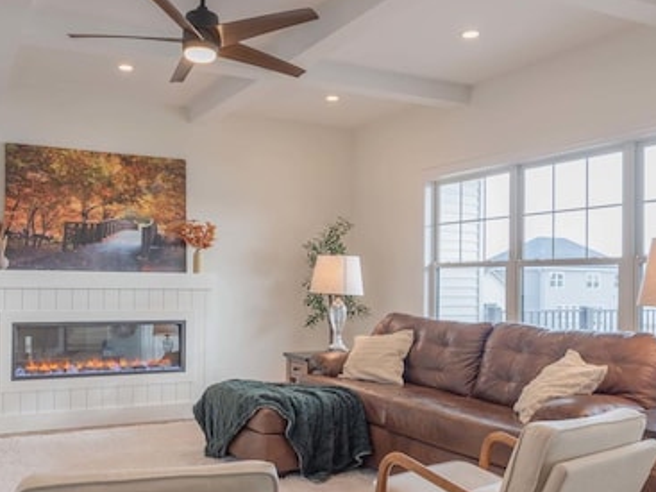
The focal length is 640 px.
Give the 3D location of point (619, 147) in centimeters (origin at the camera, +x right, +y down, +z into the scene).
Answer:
(197, -66, 468)

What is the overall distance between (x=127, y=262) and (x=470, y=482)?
3.87 meters

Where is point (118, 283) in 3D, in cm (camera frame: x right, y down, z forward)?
(-183, 33, 538)

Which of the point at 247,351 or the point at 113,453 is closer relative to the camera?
the point at 113,453

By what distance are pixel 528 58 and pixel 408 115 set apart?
1.52m

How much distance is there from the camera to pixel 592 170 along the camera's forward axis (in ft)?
16.0

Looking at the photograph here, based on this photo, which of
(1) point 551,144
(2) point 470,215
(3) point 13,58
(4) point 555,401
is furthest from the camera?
(2) point 470,215

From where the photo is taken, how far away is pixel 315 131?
6798mm

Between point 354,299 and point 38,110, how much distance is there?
140 inches

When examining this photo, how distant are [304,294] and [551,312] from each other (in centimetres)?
247

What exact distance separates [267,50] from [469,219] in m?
2.45

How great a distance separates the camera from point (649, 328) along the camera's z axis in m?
4.46

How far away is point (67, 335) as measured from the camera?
524 cm

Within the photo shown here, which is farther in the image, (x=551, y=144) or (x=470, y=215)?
(x=470, y=215)

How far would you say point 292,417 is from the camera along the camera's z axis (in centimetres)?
384

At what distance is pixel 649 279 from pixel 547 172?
7.26 feet

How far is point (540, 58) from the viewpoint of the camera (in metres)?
5.00

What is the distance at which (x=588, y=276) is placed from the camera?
191 inches

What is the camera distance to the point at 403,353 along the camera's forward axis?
4813 millimetres

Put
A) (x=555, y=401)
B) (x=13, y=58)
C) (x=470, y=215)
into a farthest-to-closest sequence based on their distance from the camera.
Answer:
(x=470, y=215) > (x=13, y=58) > (x=555, y=401)

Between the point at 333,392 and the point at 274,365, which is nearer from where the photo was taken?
the point at 333,392

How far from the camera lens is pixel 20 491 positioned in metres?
1.34

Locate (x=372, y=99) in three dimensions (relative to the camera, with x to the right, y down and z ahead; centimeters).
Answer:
(38, -131, 588)
